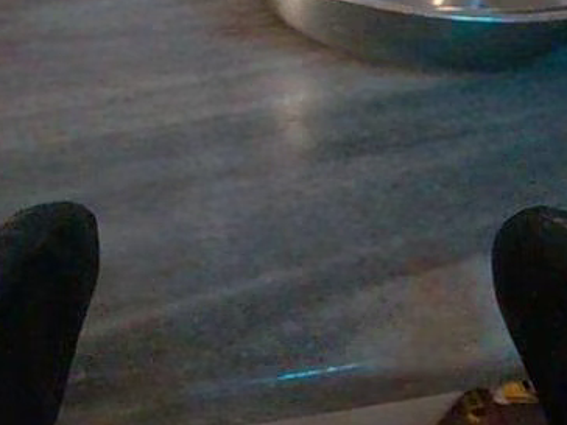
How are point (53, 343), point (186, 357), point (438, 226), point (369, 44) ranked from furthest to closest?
point (369, 44) → point (438, 226) → point (186, 357) → point (53, 343)

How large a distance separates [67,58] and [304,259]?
0.302 feet

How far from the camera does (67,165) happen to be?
0.470 feet

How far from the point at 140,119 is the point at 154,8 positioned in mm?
53

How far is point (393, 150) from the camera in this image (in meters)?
0.154

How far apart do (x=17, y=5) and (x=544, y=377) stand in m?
0.176

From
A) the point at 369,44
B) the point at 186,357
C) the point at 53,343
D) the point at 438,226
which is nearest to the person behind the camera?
the point at 53,343

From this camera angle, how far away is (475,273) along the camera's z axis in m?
0.133

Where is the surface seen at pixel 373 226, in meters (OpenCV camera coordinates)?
(0.019, 0.003, 0.138)

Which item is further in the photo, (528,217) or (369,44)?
(369,44)

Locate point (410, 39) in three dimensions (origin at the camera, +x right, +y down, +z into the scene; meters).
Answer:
(0.033, -0.045, 0.165)

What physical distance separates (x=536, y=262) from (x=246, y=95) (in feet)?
0.312

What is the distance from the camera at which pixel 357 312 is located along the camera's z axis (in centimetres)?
12.4

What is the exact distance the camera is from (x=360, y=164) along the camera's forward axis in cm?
15.1

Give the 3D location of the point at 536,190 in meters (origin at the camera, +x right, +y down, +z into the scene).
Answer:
(0.059, -0.005, 0.151)

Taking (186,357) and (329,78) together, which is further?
(329,78)

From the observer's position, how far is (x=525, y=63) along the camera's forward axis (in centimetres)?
18.1

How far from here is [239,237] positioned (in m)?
0.132

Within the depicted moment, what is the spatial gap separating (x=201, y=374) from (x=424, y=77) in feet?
0.344

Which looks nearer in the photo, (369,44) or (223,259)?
(223,259)

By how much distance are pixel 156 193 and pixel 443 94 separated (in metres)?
0.082

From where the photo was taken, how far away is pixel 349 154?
0.152m

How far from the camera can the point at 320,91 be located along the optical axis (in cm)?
16.8
